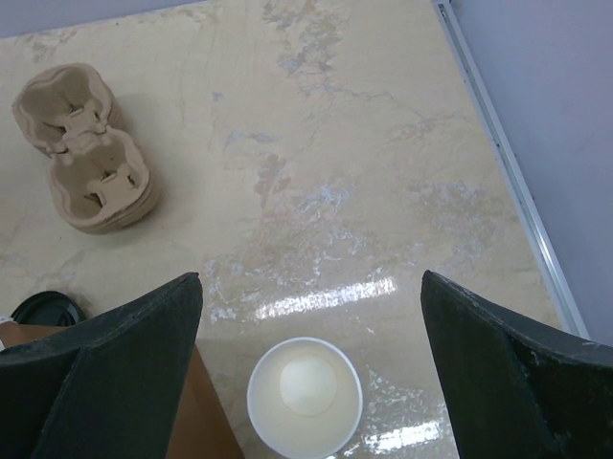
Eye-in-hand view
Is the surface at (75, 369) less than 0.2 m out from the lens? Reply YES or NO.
YES.
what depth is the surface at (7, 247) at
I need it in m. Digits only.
0.461
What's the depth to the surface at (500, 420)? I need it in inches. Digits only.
3.4
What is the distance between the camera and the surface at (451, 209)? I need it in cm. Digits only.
46.1
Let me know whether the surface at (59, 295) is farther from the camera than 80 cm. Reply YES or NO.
NO.
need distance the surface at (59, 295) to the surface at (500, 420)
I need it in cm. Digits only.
47.6
